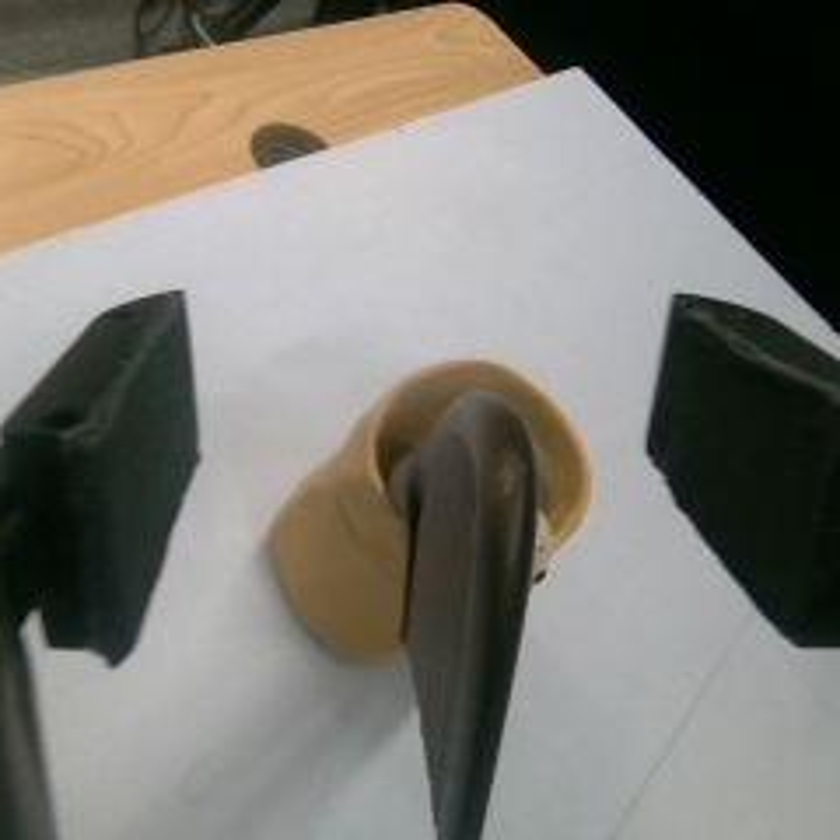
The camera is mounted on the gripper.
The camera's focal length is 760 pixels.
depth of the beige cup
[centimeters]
22.2 cm

